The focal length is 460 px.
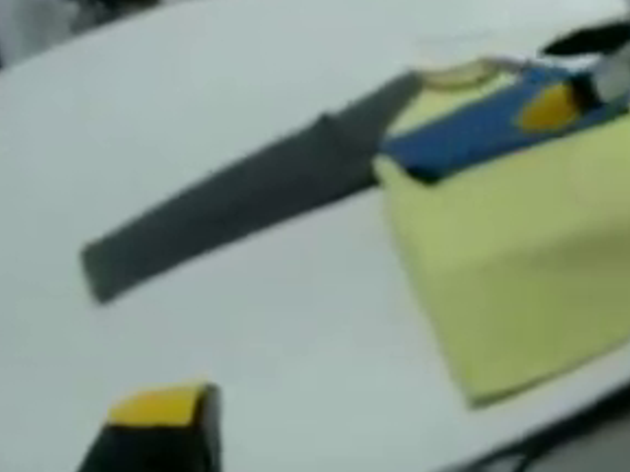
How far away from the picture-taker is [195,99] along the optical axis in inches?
25.59

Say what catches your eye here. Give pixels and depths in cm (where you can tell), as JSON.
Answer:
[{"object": "table", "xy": [20, 274]}, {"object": "shirt", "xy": [576, 219], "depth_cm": 36.2}]

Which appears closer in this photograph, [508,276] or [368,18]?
[508,276]

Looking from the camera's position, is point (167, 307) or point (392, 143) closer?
point (167, 307)

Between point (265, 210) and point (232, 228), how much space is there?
36 millimetres

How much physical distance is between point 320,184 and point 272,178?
5.6cm

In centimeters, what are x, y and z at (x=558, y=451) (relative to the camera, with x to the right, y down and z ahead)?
(14.4, 14.5, 24.7)

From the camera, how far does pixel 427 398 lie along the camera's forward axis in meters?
0.289

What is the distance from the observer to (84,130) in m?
0.662

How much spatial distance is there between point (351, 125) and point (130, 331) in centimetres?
32.8

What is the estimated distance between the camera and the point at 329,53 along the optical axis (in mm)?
688

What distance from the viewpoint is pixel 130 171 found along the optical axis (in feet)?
1.799

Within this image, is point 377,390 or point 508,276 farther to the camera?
point 508,276

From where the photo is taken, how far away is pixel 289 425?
297mm

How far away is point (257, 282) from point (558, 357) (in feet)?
0.796

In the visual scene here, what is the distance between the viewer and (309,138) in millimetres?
523

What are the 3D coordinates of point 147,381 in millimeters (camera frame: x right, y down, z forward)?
(-139, 112, 341)

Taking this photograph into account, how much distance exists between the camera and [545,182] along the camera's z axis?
40.2 centimetres
